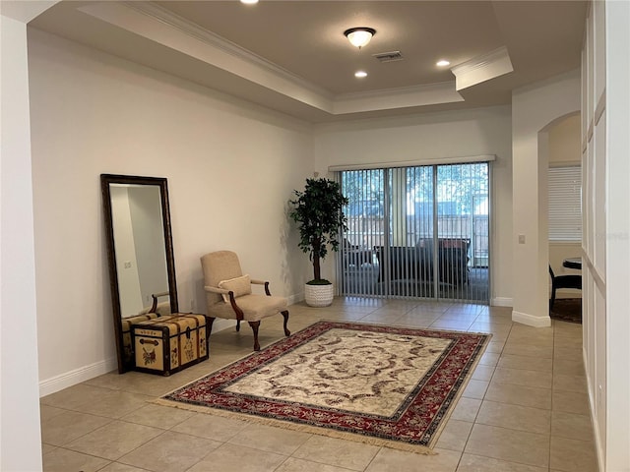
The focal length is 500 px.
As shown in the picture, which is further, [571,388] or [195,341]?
[195,341]

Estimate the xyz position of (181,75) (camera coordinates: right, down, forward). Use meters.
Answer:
(-1.43, -1.73, 5.38)

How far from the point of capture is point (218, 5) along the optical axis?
423cm

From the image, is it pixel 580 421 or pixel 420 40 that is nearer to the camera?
pixel 580 421

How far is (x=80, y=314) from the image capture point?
14.3 feet

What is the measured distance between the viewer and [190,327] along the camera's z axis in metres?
4.67

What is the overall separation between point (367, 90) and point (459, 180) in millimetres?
1951

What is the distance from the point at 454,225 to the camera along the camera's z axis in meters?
7.73

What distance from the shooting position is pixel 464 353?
495 cm

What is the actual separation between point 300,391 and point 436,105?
15.9 ft

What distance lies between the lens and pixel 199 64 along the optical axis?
5.03m

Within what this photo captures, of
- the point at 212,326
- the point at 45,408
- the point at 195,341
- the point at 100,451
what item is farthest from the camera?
the point at 212,326

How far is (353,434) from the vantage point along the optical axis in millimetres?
3232

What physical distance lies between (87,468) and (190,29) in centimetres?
372

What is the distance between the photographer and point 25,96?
2.35m

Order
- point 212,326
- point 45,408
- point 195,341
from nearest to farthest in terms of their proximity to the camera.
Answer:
1. point 45,408
2. point 195,341
3. point 212,326

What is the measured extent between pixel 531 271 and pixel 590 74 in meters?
3.29

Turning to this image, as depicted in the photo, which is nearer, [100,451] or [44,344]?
[100,451]

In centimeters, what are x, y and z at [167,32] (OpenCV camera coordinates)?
(-131, -181, 447)

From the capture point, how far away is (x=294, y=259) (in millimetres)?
7902

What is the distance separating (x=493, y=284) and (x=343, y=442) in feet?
16.5

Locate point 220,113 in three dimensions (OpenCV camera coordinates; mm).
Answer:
(-1160, -1496, 6117)

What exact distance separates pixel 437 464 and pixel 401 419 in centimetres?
62
